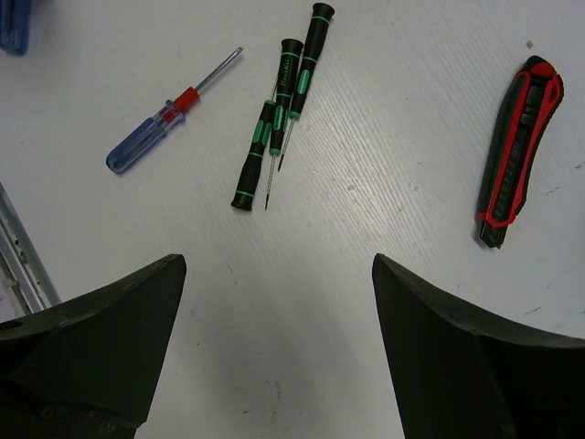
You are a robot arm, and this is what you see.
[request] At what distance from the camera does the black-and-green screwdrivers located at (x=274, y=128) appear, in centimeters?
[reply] About 30.9 centimeters from the camera.
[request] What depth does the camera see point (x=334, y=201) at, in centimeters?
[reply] Depth: 31.5 centimeters.
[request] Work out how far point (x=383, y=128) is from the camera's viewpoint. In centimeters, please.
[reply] About 31.3 centimeters.
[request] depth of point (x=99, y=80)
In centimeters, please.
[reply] I'd estimate 33.2 centimeters.
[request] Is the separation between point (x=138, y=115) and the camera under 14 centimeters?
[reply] No
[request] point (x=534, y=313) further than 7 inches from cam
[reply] Yes
